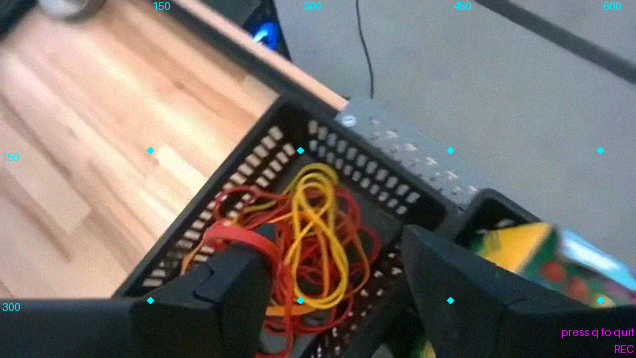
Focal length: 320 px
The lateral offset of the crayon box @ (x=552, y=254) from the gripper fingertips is 7 centimeters to the right.
